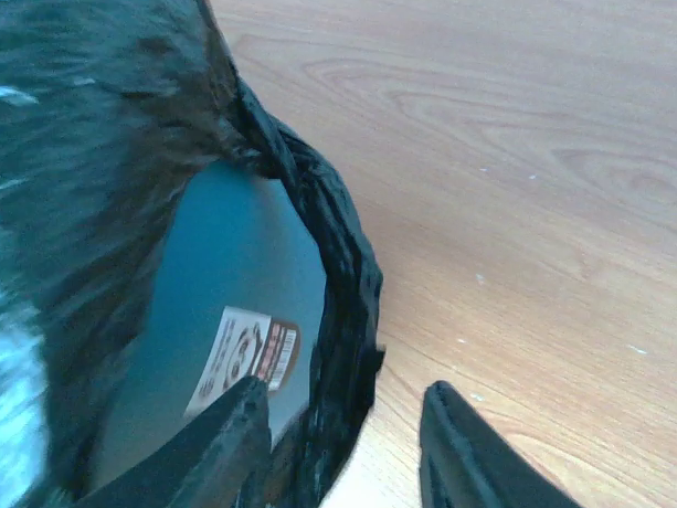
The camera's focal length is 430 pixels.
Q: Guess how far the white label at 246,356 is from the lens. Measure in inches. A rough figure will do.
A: It's 6 inches away.
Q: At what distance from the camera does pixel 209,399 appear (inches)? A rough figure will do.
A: Maybe 5 inches.
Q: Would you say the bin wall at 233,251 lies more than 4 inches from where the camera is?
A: yes
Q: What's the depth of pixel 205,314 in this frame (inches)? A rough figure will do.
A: It's roughly 5 inches from the lens.
